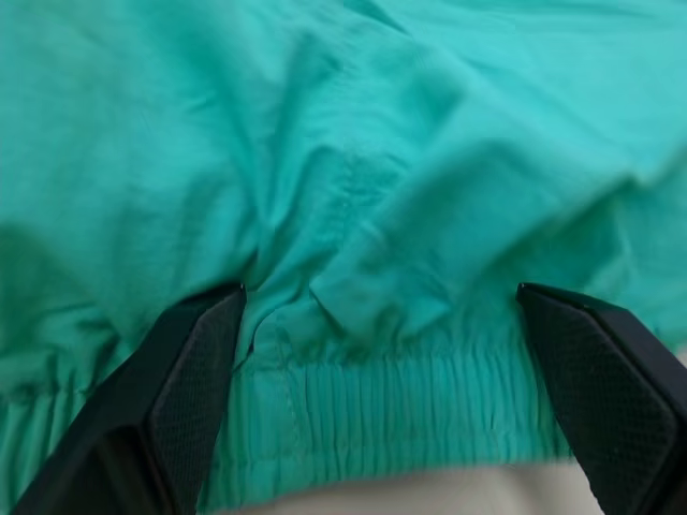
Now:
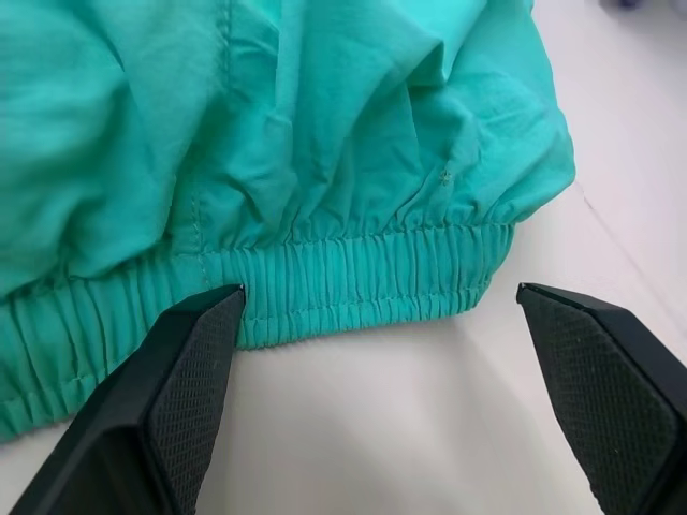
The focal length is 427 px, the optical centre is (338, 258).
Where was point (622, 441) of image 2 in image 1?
on the gripper
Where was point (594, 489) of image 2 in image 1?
on the gripper
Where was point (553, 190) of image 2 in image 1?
out of view
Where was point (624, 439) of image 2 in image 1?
on the gripper
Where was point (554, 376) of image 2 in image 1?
on the gripper
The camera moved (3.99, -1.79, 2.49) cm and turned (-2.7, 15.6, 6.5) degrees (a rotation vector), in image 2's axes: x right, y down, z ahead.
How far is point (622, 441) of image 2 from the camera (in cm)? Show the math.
Match in image 1: it moves with the camera, so can't triangulate
Depth by eye ≈ 6.7 cm
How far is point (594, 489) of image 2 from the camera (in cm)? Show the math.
Match in image 1: it moves with the camera, so can't triangulate
Depth by eye ≈ 7.4 cm
